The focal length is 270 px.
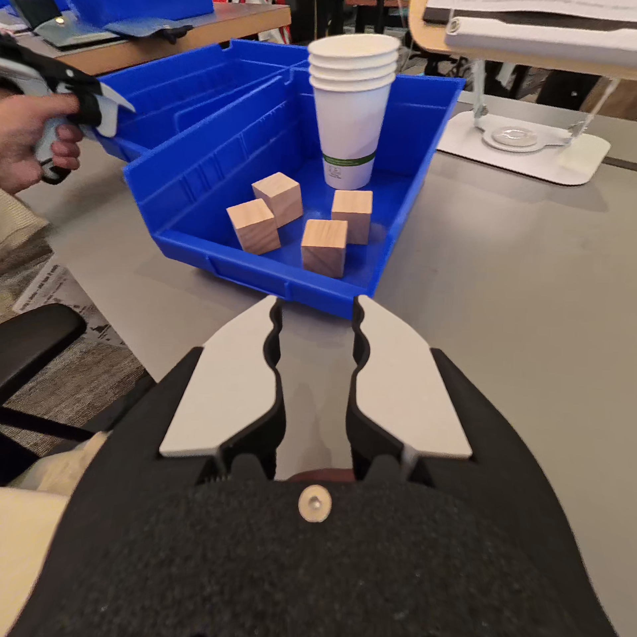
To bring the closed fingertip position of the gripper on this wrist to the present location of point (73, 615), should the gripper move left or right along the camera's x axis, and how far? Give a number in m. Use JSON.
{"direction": "left", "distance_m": 0.034}

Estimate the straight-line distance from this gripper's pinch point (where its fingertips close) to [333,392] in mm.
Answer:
88

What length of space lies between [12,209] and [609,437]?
0.582m

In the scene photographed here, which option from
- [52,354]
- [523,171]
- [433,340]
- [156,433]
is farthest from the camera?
[523,171]

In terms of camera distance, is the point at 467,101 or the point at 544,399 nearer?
the point at 544,399

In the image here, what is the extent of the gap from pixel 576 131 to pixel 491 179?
0.145 metres

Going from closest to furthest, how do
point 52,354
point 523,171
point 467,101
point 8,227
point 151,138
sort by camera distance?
point 52,354 → point 8,227 → point 523,171 → point 151,138 → point 467,101

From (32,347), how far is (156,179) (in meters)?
0.219

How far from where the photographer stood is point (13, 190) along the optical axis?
0.312 m

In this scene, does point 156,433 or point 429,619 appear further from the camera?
point 156,433

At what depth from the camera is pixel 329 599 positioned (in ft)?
0.128

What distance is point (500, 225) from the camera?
303 millimetres

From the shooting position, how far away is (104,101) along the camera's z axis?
1.149ft

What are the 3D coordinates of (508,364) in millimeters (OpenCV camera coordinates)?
(148, 36, 207)

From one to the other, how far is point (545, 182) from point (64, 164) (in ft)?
2.019

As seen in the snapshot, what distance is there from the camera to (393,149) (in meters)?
0.356

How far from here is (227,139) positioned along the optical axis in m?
0.278

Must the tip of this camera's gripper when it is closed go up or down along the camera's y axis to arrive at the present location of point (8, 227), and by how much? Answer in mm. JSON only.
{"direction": "up", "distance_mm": 94}

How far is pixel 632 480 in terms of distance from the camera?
161mm

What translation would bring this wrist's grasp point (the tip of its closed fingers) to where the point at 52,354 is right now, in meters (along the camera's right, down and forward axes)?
(-0.277, 0.048, 0.136)

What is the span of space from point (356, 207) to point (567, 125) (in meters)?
0.458

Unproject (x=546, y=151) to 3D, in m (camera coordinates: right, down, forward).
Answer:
(0.330, -0.241, 0.386)

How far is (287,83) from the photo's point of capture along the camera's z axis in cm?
33.8

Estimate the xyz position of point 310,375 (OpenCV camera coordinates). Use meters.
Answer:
(-0.006, 0.045, 0.210)

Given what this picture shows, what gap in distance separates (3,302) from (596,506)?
201.6 centimetres

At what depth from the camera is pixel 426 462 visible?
2.37 inches

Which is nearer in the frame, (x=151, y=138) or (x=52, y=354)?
(x=52, y=354)
